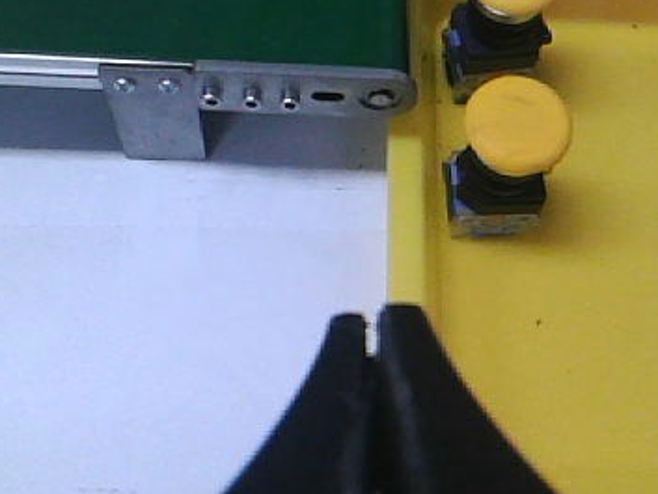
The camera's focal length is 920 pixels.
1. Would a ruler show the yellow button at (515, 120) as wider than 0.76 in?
yes
